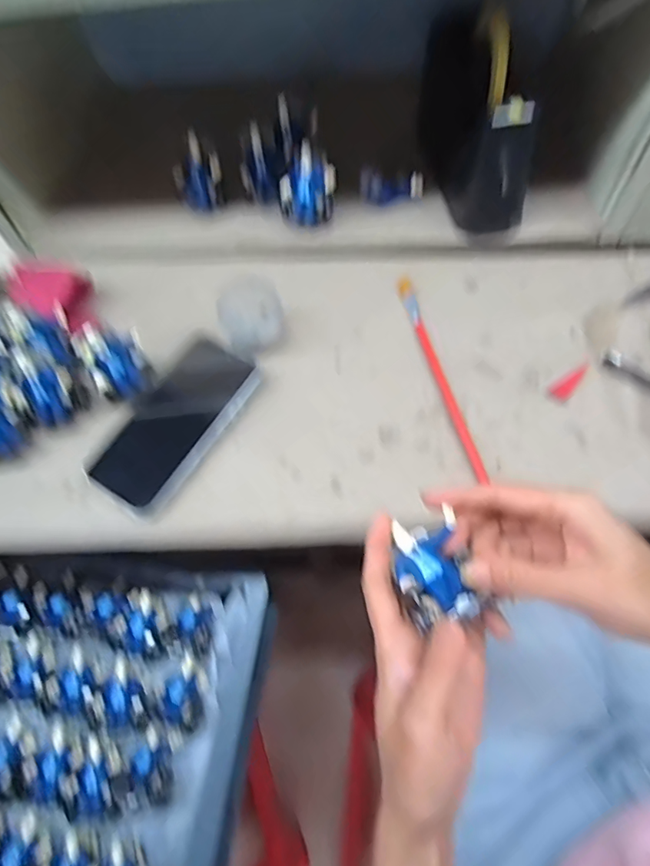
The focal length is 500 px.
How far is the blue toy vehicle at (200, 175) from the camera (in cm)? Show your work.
Opposite edges: (193, 129), (194, 210)
Actual span ≈ 7.8 cm
Span in the image = √((194 - 193)² + (210 - 129)²) = 81 px
Depth = focal length × actual span / span in the image = 500 × 7.8 / 81 = 48.1 cm
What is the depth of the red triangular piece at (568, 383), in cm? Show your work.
Opposite edges: (550, 398), (588, 363)
Actual span ≈ 4.2 cm
Span in the image = √((588 - 550)² + (398 - 363)²) = 52 px
Depth = focal length × actual span / span in the image = 500 × 4.2 / 52 = 40.4 cm
